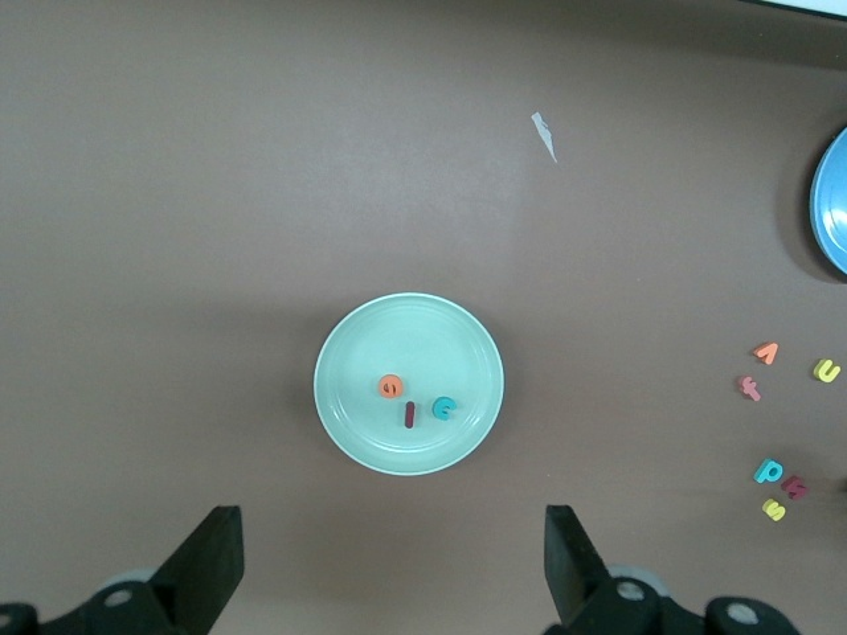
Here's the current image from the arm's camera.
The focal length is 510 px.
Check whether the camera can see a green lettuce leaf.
No
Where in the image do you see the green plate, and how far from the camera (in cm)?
(397, 331), 54.5 centimeters
